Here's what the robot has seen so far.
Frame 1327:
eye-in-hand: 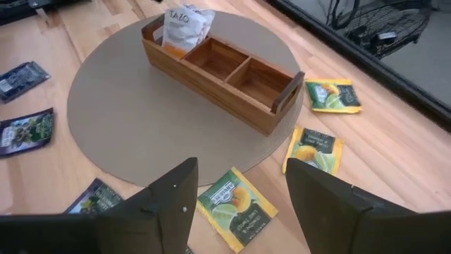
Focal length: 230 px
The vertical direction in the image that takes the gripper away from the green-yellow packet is up.
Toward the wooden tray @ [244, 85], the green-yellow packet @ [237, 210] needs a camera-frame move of 0.017 m to the right, 0.162 m up and 0.092 m forward.
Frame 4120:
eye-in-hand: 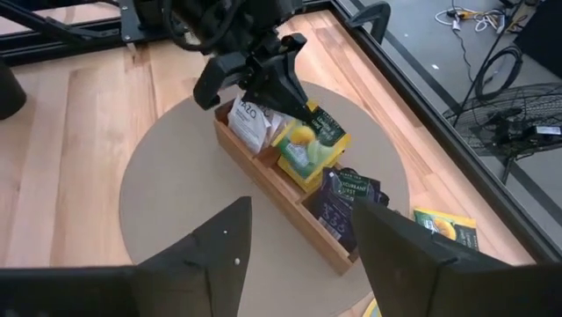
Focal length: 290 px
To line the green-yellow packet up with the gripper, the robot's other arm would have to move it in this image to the left.
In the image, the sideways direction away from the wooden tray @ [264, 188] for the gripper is right.
